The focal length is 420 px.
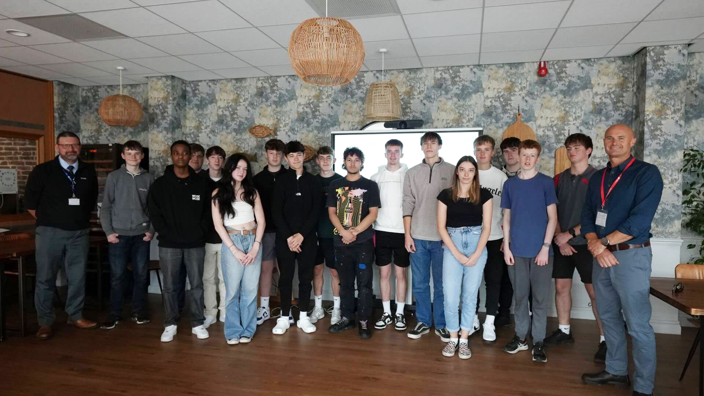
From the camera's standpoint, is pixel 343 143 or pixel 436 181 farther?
pixel 343 143

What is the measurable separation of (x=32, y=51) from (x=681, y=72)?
677cm

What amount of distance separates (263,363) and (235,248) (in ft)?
3.06

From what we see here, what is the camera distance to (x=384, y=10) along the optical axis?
11.1 ft

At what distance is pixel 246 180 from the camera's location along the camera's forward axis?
11.9ft

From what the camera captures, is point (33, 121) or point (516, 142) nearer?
point (516, 142)

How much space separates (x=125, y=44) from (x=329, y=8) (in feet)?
7.51

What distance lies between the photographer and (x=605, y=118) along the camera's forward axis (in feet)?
15.5

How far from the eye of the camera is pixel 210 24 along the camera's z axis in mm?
3723

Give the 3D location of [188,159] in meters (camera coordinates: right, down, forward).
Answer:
(-1.44, -0.34, 3.72)

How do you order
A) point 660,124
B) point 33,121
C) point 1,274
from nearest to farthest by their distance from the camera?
1. point 1,274
2. point 660,124
3. point 33,121

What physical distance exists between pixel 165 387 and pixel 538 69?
480 cm

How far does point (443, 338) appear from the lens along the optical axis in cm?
363

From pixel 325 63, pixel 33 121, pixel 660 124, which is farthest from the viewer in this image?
pixel 33 121

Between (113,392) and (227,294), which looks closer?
(113,392)

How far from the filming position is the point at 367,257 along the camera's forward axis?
3.72 meters

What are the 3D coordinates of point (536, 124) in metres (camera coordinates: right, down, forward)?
(2.13, -0.85, 4.89)

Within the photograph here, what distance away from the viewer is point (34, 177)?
380cm

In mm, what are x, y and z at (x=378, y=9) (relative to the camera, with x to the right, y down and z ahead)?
(214, -1499, 3369)

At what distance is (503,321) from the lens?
160 inches

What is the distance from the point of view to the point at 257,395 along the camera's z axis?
2744 mm

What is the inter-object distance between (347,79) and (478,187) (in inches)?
51.4

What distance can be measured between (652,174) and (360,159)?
82.6 inches
